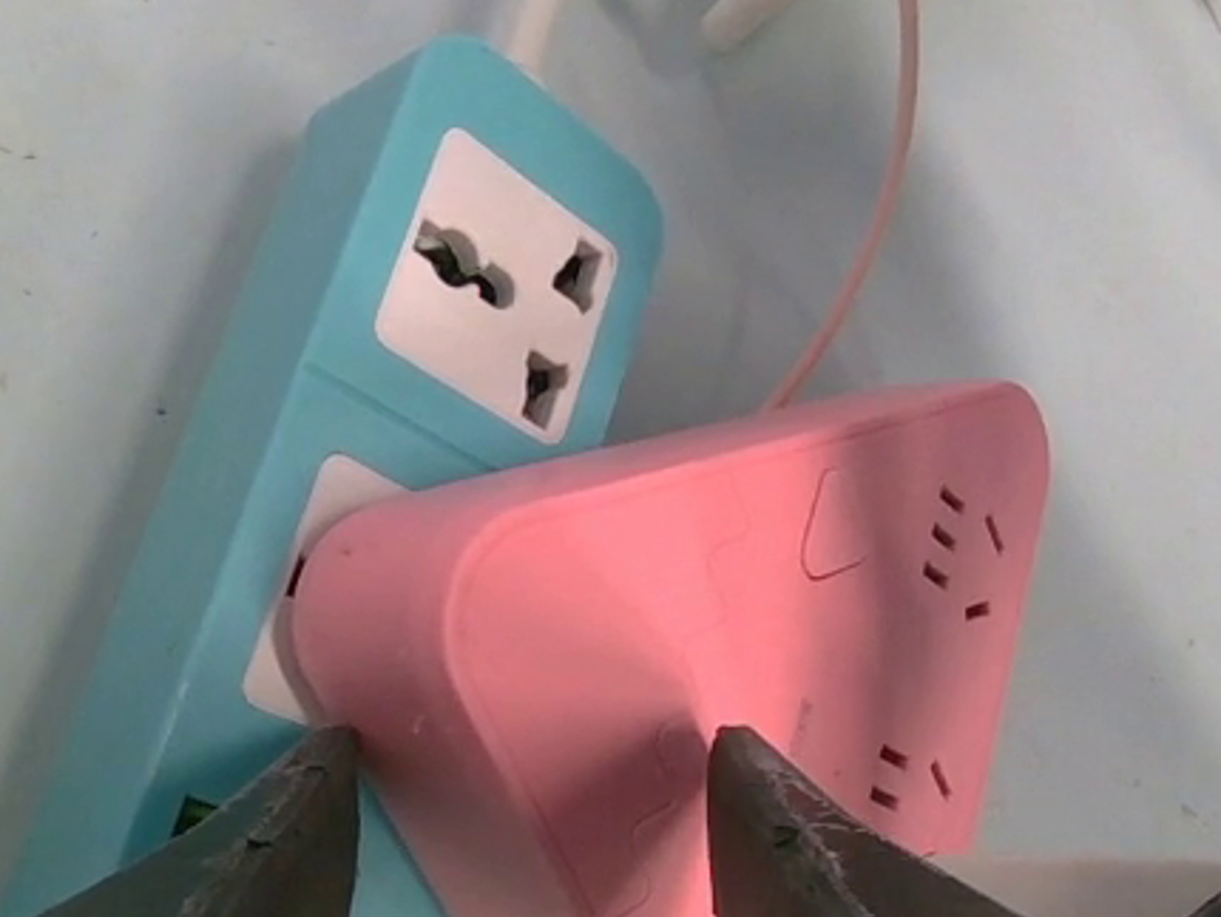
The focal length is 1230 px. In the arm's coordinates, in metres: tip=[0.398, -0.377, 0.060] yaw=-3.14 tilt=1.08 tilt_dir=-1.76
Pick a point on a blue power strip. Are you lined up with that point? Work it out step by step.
Blue power strip: pixel (319, 404)
Spot straight below the gripper: (529, 762)
Gap right in the image ≈ -0.026 m
Gap up in the image ≈ 0.043 m
Image right, in the arm's axes = (cos(yaw), sin(yaw)) = (cos(-3.14), sin(-3.14)) = (-1.000, -0.002)
Image up, in the arm's axes = (-sin(yaw), cos(yaw)) = (0.002, -1.000)
Move = gap right × image right + gap up × image up = -0.026 × (-1.000, -0.002) + 0.043 × (0.002, -1.000) = (0.026, -0.043) m
Goal = tip + move = (0.398, -0.377) + (0.026, -0.043) = (0.424, -0.420) m
Length of the move = √(0.026² + (-0.043)²) = 0.050 m
Lined up (within 0.02 m)? 0.050 ≥ 0.02, so no
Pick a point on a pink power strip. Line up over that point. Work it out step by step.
Pink power strip: pixel (756, 574)
Spot straight below the gripper: (529, 762)
Gap right in the image ≈ 0.030 m
Gap up in the image ≈ 0.025 m
Image right, in the arm's axes = (cos(yaw), sin(yaw)) = (cos(-3.14), sin(-3.14)) = (-1.000, -0.002)
Image up, in the arm's axes = (-sin(yaw), cos(yaw)) = (0.002, -1.000)
Move = gap right × image right + gap up × image up = 0.030 × (-1.000, -0.002) + 0.025 × (0.002, -1.000) = (-0.030, -0.025) m
Goal = tip + move = (0.398, -0.377) + (-0.030, -0.025) = (0.368, -0.402) m
Length of the move = √((-0.030)² + (-0.025)²) = 0.039 m
Already lined up (within 0.02 m)? 0.039 ≥ 0.02, so no
